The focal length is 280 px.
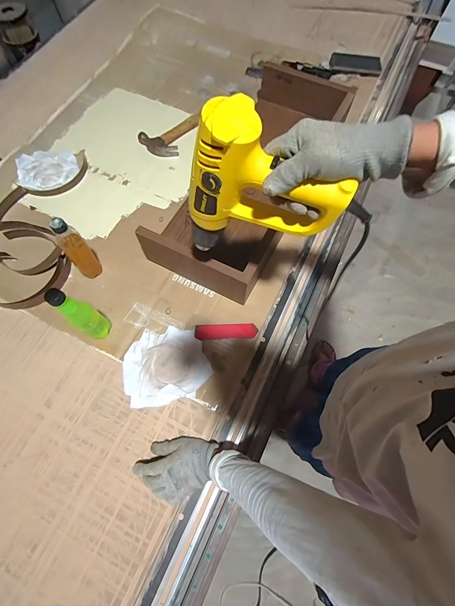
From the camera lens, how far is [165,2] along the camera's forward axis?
48.10 inches

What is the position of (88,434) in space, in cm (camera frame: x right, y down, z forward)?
(-29.8, 28.7, 56.2)

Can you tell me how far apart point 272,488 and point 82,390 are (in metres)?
0.465

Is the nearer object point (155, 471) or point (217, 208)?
point (217, 208)

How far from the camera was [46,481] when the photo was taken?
1.716 ft

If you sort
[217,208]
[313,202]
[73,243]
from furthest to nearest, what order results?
[73,243]
[217,208]
[313,202]

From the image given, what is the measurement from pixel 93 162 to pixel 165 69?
498 millimetres

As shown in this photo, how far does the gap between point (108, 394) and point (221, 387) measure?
0.256 metres

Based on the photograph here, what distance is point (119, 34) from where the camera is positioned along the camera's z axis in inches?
47.35

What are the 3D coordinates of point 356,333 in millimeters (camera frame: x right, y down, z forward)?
(648, 166, 1396)

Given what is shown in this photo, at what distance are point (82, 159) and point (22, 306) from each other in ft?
1.652

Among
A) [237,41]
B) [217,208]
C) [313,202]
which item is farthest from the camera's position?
[237,41]

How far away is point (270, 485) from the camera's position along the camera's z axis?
0.366m

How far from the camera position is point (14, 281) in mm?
701

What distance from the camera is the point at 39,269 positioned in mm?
715

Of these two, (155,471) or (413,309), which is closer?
(155,471)

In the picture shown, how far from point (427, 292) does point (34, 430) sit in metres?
1.741

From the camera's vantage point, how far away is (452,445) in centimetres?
20.5

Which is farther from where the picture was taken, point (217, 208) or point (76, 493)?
point (76, 493)

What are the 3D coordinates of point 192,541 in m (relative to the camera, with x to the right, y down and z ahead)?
(-0.071, 0.482, 0.505)

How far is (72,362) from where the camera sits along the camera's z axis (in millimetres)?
625

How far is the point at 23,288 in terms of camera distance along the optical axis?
2.270 feet

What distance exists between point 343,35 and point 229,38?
1.466 ft
